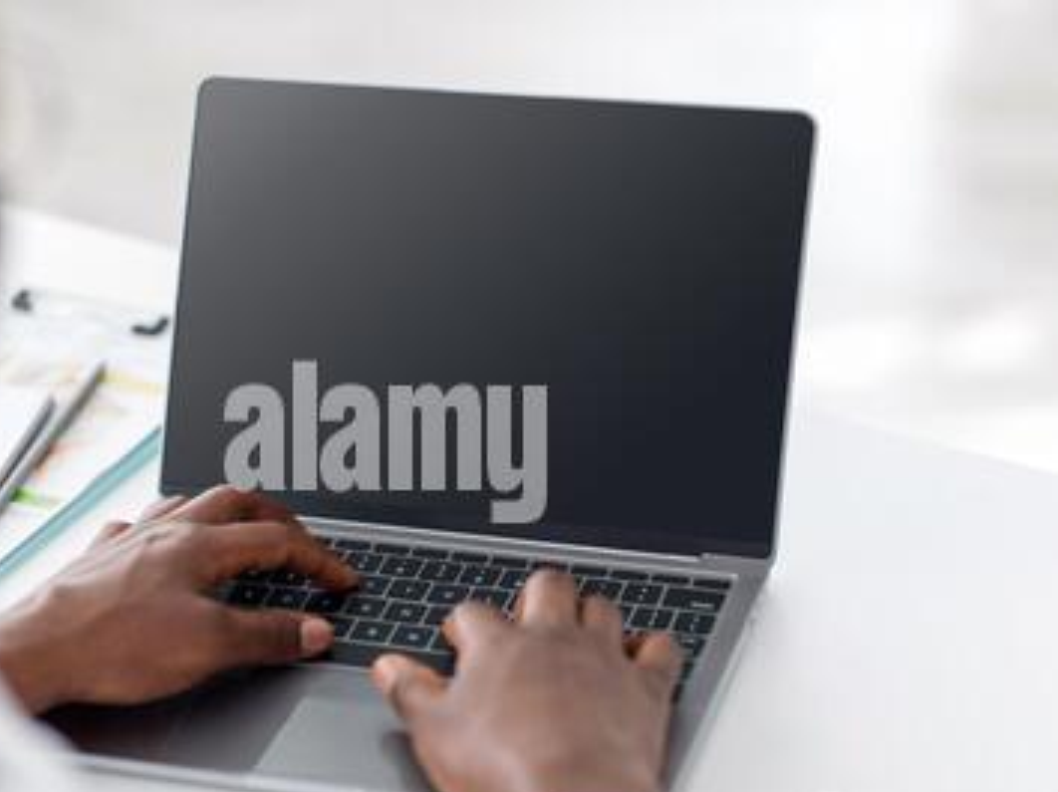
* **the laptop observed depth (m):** 1.68
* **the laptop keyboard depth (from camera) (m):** 1.65
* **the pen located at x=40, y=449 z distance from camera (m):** 1.77
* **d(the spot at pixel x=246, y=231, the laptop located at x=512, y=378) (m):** 0.16
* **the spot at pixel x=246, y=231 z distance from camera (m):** 1.72
